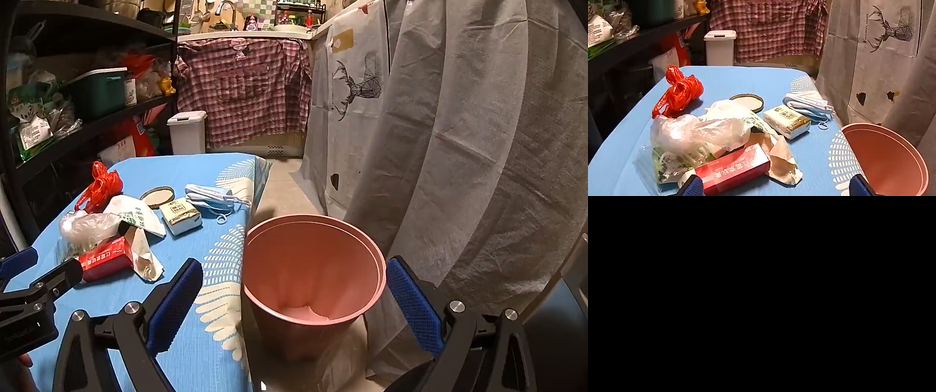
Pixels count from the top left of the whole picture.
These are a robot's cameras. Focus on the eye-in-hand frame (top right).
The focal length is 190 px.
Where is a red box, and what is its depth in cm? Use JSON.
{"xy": [732, 172], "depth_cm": 21.7}
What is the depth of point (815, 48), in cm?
128.3
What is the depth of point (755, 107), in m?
0.40
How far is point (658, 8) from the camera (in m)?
0.46
